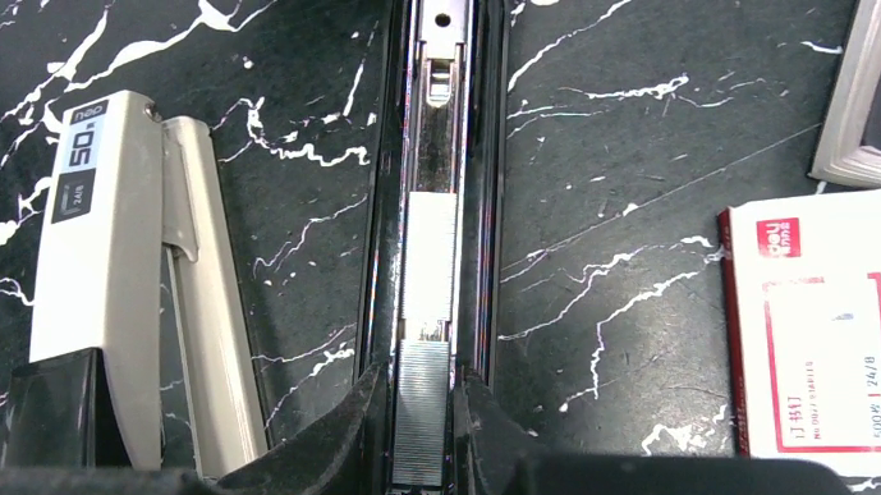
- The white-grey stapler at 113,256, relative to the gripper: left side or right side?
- Left
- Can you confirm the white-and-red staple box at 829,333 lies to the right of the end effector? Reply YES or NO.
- YES
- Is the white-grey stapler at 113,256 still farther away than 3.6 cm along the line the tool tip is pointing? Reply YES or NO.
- NO
